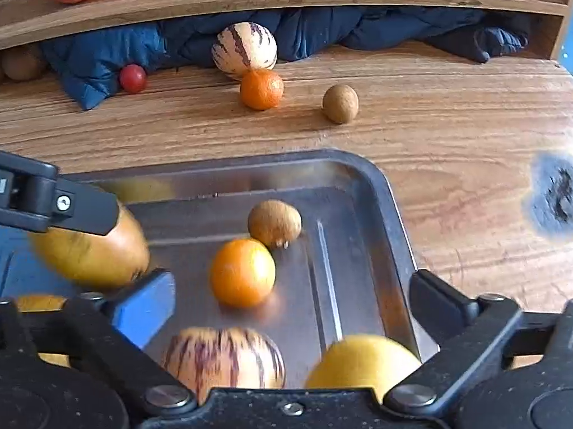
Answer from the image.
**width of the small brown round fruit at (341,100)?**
26 mm

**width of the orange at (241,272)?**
32 mm

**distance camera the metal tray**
222 mm

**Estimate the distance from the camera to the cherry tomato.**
334 mm

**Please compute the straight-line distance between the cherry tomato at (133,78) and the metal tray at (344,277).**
242 mm

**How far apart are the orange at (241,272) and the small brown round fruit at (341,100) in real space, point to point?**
150 mm

